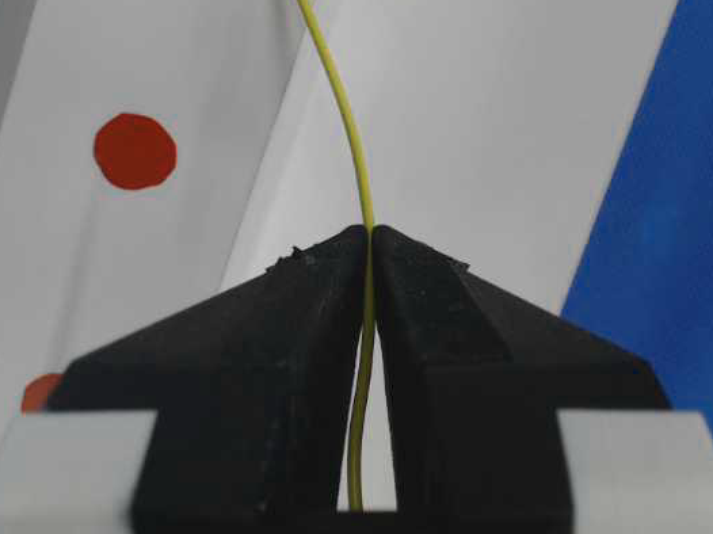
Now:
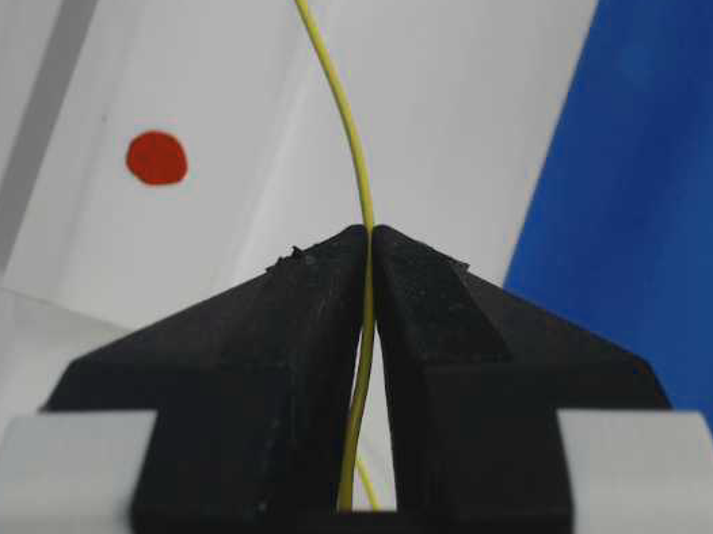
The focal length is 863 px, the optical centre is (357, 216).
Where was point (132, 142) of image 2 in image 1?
[26, 391]
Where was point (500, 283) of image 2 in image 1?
hidden
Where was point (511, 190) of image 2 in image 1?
hidden
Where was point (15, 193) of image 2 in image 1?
out of view
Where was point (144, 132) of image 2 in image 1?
[41, 377]
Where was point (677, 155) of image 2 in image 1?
[711, 336]
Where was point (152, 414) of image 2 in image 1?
on the gripper
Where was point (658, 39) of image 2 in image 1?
[696, 199]
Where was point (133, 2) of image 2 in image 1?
[18, 222]
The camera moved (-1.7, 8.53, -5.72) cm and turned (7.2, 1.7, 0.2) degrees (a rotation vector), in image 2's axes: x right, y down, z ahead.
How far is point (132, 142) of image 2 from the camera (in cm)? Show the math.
Match in image 1: (26, 391)
Lens distortion: small
With the camera's turn undone = (26, 391) rotated by (-7.2, -1.7, -0.2) degrees = (-15, 512)
Disparity in y = 512 - 142 = 370 px
Pixels from centre = 512 - 216 = 296 px
Depth = (focal length * move down - pixels from centre * move ahead) / disparity = (863 * 8.53 - 296 * (-5.72)) / 370 = (7361.39 - (-1693.12)) / 370 = 9054.51 / 370 = 24.5 cm
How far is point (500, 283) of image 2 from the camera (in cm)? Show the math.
Match in image 1: hidden, so can't triangulate
Depth ≈ 28.7 cm
